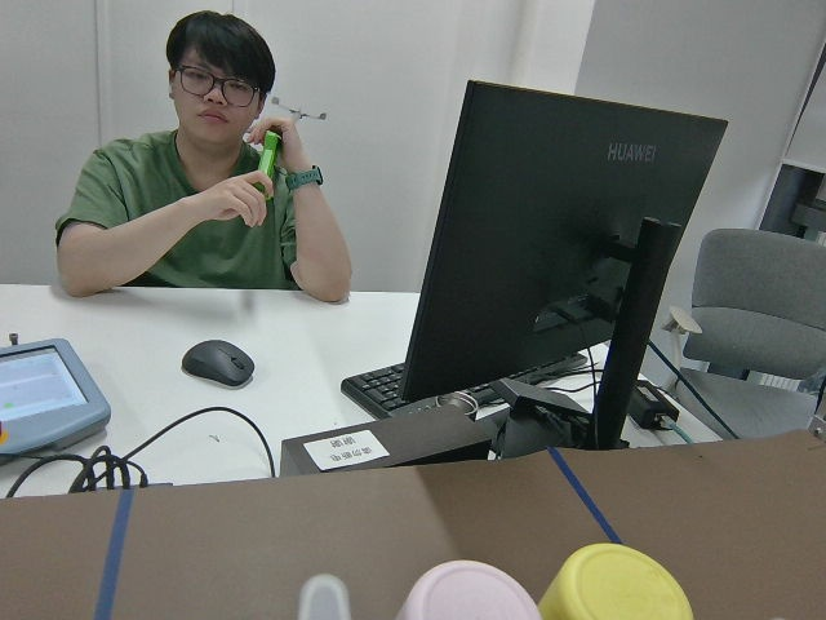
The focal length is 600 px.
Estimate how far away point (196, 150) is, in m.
1.14
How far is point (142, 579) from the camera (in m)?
0.41
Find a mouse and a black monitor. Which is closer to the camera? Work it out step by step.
Mouse: at (216, 361), depth ≈ 84.7 cm
Black monitor: at (572, 193), depth ≈ 62.7 cm
Comparison: 62.7 < 84.7
Closer to the camera: black monitor
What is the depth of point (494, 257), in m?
0.59
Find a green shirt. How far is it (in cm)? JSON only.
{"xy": [130, 177], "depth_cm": 112.4}
